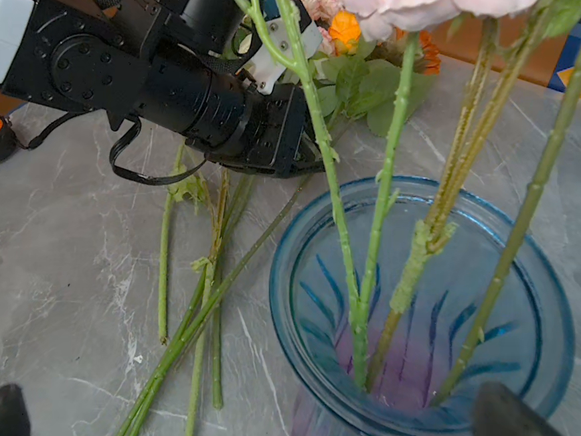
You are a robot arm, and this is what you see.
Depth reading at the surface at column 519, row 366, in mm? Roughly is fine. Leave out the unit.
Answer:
167
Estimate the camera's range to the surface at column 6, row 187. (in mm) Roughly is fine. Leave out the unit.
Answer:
504
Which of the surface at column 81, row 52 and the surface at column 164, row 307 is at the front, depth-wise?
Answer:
surface at column 81, row 52
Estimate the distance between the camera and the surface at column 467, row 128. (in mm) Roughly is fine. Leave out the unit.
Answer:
182
